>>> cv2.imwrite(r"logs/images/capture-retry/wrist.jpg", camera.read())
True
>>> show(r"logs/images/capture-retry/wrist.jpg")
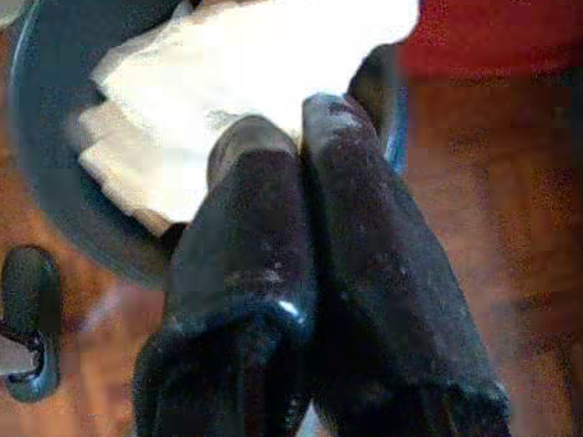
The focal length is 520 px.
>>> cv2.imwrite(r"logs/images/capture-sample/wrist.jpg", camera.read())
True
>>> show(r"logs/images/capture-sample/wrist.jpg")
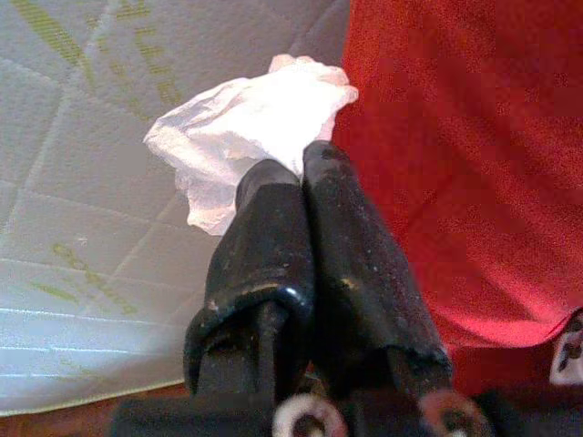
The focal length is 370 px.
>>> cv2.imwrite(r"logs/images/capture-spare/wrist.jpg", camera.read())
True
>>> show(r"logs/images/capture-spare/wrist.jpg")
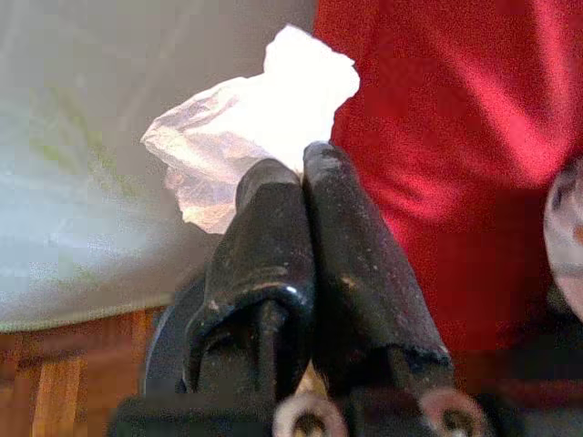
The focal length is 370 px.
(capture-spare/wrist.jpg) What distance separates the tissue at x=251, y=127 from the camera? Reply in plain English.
3.6 inches, roughly.

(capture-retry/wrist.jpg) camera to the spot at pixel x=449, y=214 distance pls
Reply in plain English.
Somewhere near 26.6 inches.

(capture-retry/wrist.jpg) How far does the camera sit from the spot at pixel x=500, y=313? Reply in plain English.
Estimated at 26.9 inches.

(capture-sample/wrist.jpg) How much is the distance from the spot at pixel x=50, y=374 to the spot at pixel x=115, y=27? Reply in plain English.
Approximately 22.2 inches.

